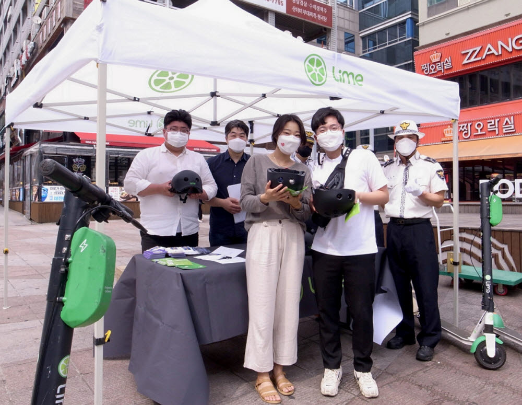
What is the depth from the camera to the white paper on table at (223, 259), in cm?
292.2
